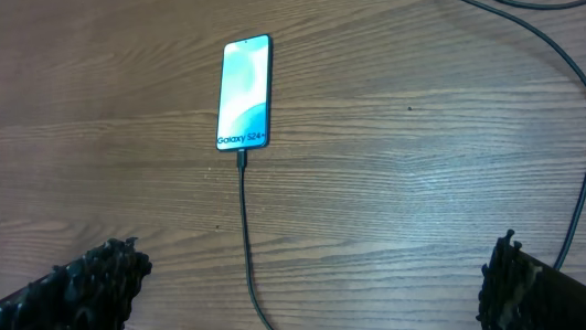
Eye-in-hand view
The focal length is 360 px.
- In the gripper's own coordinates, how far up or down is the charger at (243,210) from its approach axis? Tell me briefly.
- It's 197 mm down.
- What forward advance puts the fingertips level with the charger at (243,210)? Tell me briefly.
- 282 mm more.
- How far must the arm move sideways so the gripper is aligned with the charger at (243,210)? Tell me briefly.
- From here, 90 mm left.
